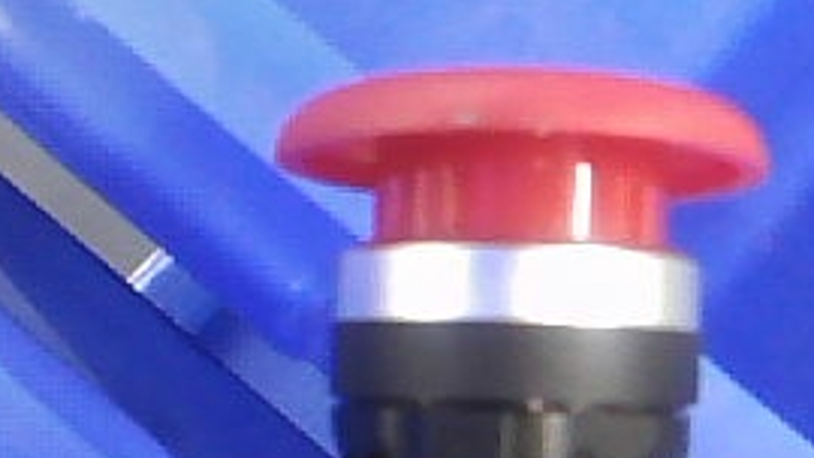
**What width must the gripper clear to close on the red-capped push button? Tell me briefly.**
Somewhere near 1.1 centimetres.

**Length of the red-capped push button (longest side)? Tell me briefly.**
Estimated 3.5 centimetres.

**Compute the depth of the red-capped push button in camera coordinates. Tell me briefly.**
10.1 centimetres or so.

